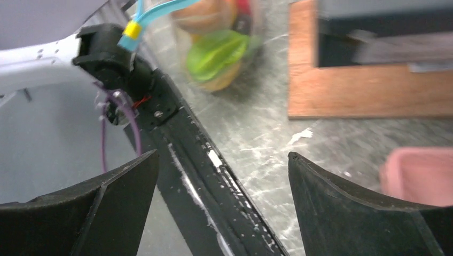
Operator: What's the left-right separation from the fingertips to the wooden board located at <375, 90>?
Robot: Roughly 21.5 centimeters right.
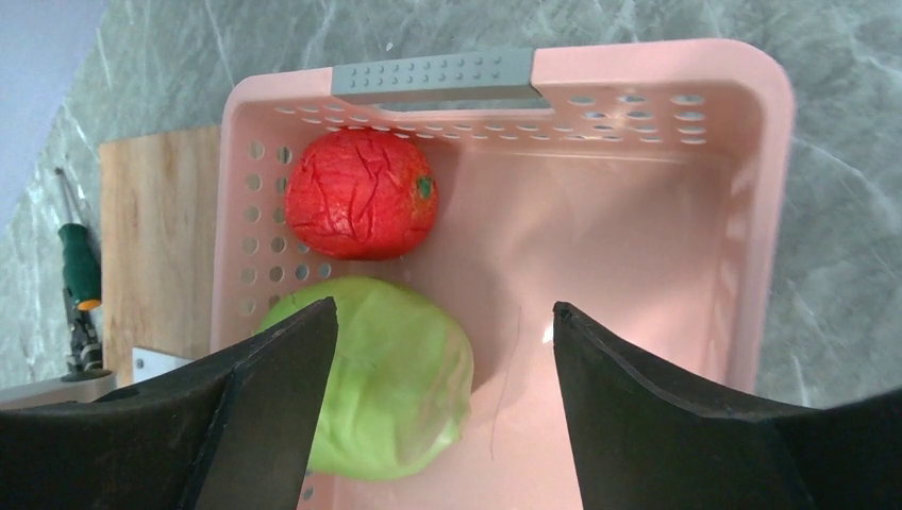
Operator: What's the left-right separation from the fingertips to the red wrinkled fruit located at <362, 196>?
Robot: Roughly 3.7 centimeters left.
